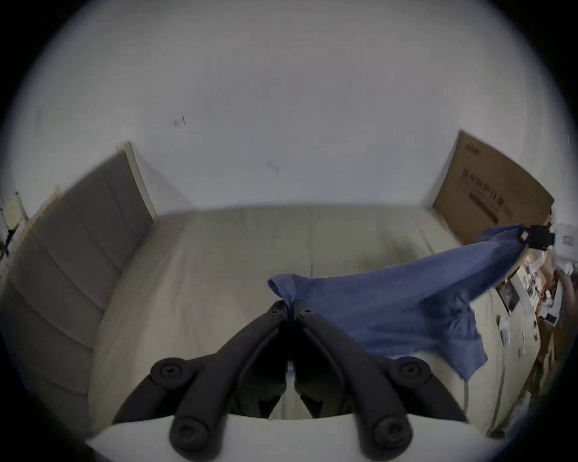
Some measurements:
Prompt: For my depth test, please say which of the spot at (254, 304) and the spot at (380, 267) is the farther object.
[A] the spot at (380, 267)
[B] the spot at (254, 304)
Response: A

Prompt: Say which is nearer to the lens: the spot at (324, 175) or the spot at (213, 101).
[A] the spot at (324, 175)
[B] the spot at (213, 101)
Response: B

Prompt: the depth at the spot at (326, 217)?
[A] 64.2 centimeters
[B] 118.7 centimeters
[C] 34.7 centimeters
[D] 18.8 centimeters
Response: A

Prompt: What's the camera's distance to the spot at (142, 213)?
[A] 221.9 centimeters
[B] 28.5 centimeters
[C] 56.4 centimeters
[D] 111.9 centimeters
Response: C

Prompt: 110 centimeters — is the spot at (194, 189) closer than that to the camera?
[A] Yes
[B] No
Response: A

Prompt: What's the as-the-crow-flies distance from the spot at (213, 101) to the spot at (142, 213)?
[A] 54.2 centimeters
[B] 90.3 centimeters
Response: A

